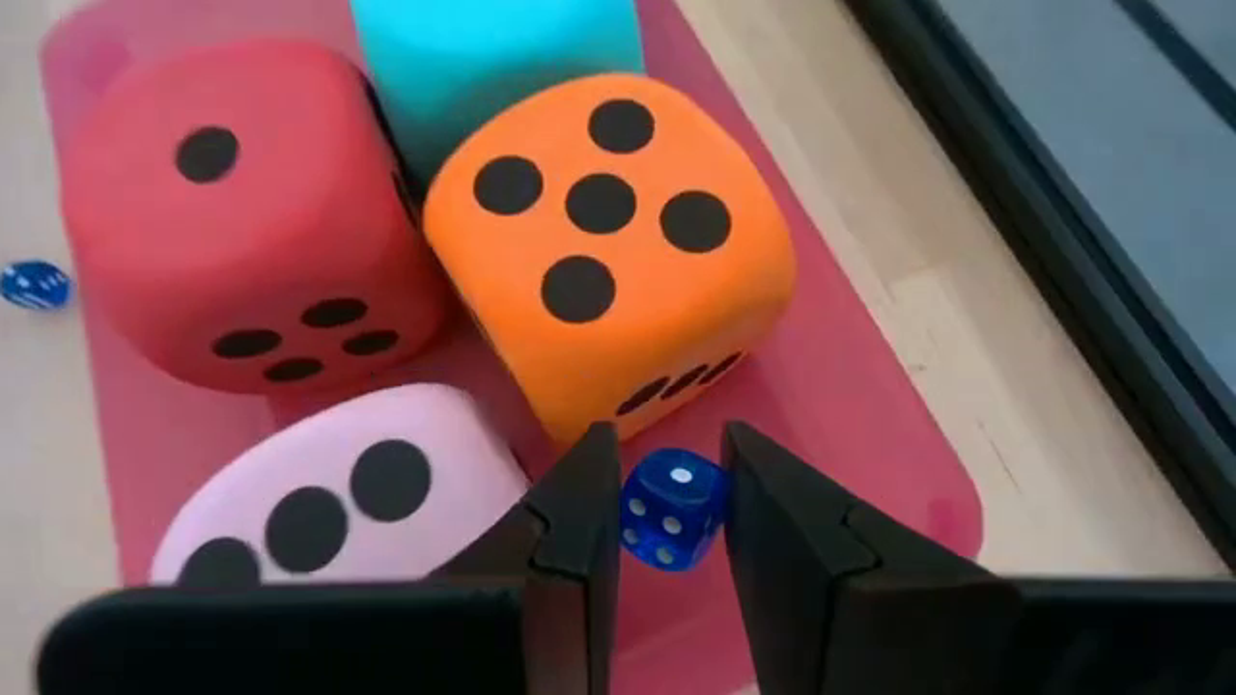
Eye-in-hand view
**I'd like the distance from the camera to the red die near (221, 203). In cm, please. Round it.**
16

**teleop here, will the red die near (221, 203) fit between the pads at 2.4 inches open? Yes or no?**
No.

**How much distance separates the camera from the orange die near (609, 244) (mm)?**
151

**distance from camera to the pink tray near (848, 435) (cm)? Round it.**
21

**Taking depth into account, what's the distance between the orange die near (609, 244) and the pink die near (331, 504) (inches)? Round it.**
3

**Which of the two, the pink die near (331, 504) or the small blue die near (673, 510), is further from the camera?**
pink die

